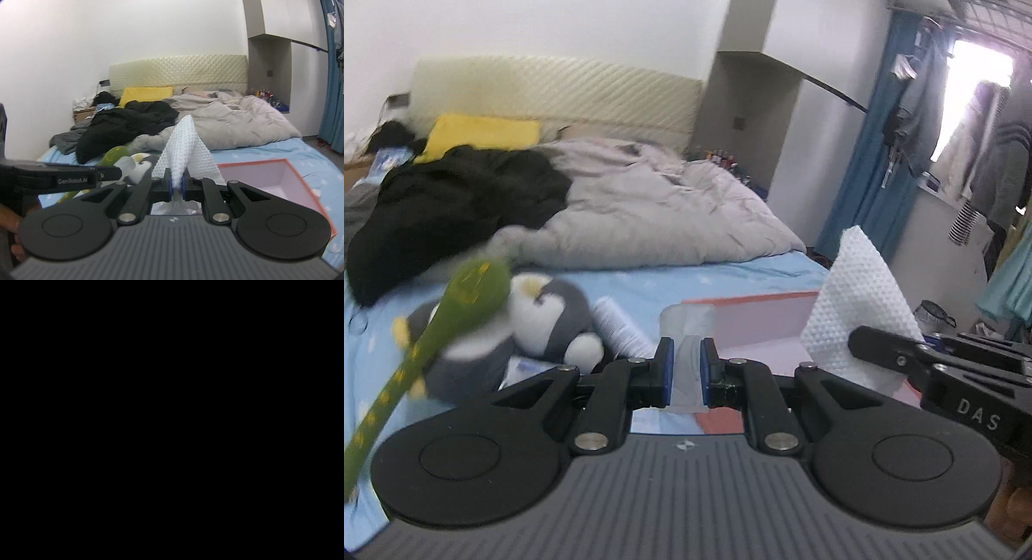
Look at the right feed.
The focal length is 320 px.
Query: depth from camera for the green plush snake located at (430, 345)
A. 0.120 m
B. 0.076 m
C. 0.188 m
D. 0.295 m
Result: D.
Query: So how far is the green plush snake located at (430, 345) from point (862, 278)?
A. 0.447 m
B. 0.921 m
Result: A.
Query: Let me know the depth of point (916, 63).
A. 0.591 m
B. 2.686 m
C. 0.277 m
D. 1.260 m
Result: D.
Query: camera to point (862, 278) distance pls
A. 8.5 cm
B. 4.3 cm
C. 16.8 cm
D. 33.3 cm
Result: C.
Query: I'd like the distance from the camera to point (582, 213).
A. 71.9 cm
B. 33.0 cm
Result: A.
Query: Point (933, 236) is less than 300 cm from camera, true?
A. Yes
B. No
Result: A.
